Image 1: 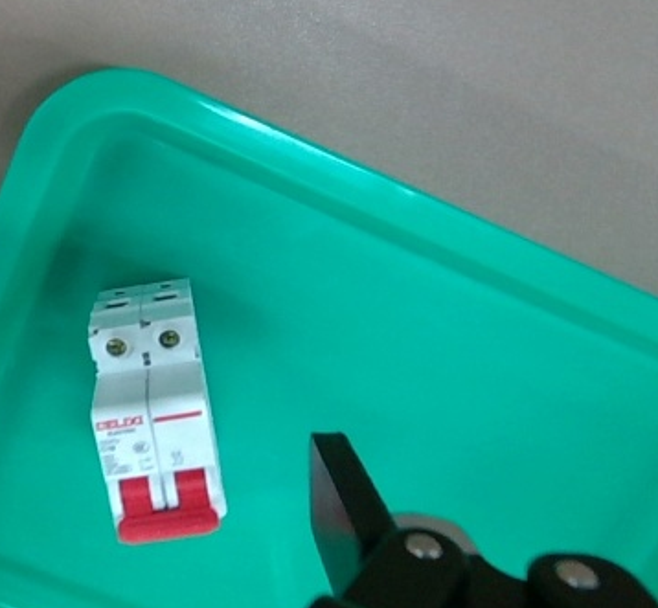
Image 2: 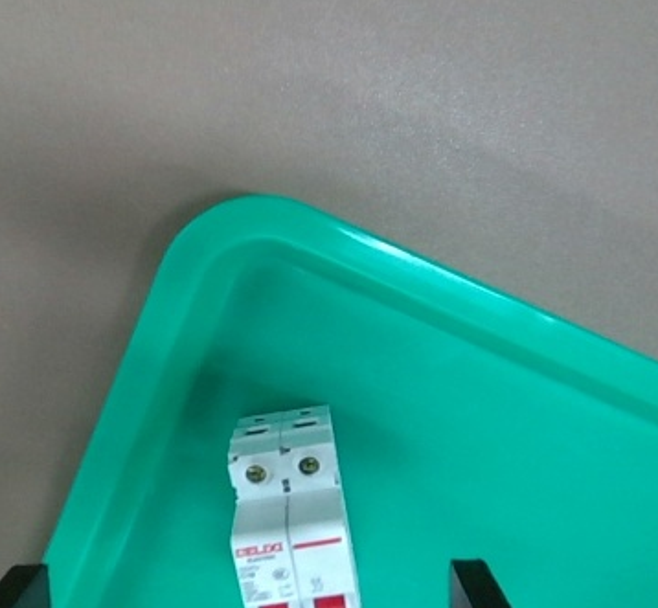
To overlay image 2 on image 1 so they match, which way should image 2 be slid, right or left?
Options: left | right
left
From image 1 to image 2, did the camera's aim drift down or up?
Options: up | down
up
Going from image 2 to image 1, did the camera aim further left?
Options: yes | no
no
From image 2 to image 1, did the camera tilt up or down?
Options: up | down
down
